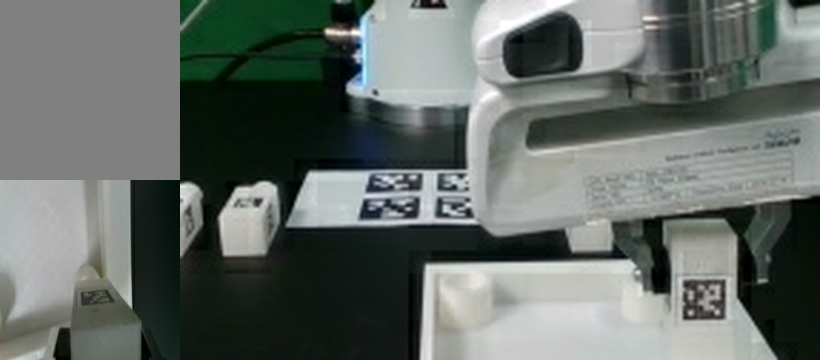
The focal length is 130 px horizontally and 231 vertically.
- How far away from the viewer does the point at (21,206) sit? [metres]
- 0.133 meters
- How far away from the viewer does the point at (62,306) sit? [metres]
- 0.153 meters
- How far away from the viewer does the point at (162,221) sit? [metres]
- 0.162 meters
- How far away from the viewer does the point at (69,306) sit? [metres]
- 0.154 meters
